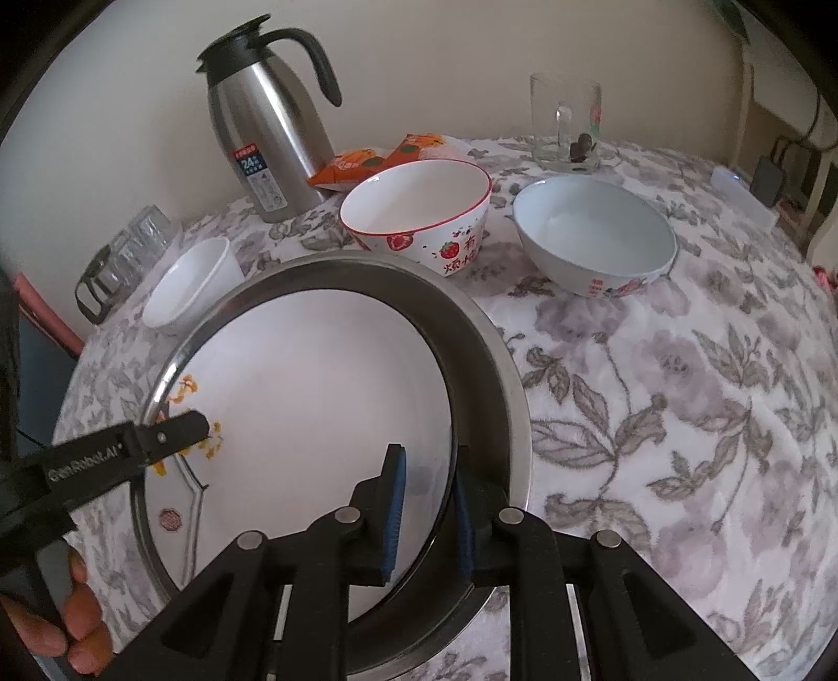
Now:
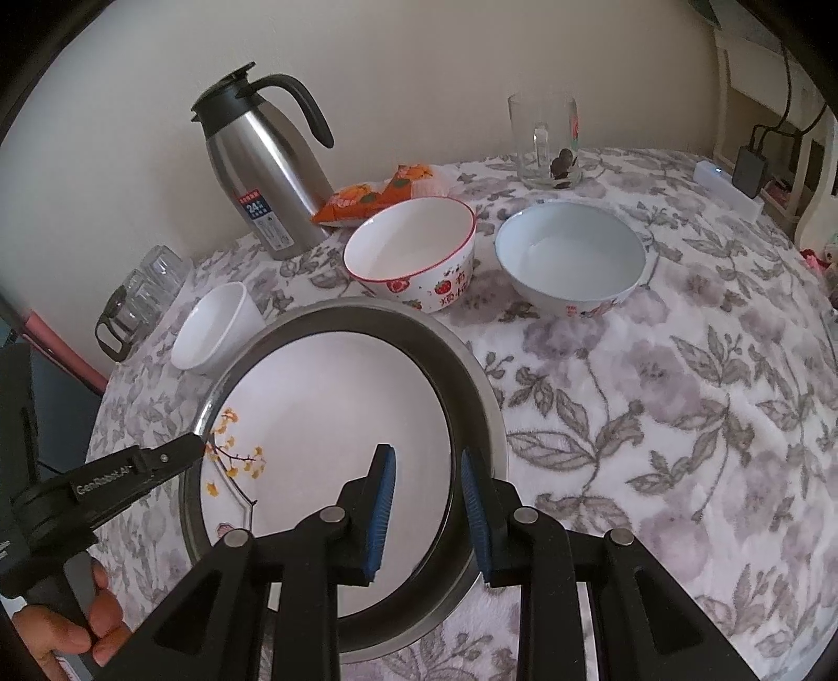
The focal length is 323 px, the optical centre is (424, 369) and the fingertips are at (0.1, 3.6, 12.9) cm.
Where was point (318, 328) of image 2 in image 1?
[305, 285]
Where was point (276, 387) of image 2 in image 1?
[249, 351]
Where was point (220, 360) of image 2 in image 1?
[191, 318]
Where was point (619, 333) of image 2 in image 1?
[640, 321]
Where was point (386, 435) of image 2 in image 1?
[374, 415]
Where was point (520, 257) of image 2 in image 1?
[540, 227]
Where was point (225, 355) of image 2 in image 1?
[197, 313]
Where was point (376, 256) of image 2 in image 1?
[378, 212]
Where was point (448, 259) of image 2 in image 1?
[459, 217]
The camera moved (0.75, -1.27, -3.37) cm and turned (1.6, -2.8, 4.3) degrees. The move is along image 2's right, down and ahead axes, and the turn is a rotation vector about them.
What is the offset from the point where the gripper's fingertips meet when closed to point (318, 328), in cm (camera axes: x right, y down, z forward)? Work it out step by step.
Same point in image 1: (305, 285)
Lens distortion: too large to triangulate
Depth by eye ≈ 21.9 cm
Right of the camera ≈ -7.5 cm
Down from the camera ≈ -2.9 cm
From the fingertips = (right, down, depth) - fingertips = (-7.5, -2.9, 21.9) - (0.1, 3.6, 12.9) = (-7.6, -6.5, 9.0) cm
Between the fingers? no
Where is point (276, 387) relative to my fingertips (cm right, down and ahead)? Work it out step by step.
Same point in image 1: (249, 351)
Lens distortion: too large to triangulate
Depth by eye ≈ 21.8 cm
Right of the camera ≈ -10.8 cm
Down from the camera ≈ 1.4 cm
From the fingertips = (right, down, depth) - fingertips = (-10.8, 1.4, 21.8) - (0.1, 3.6, 12.9) = (-10.9, -2.2, 8.9) cm
Between the fingers? no
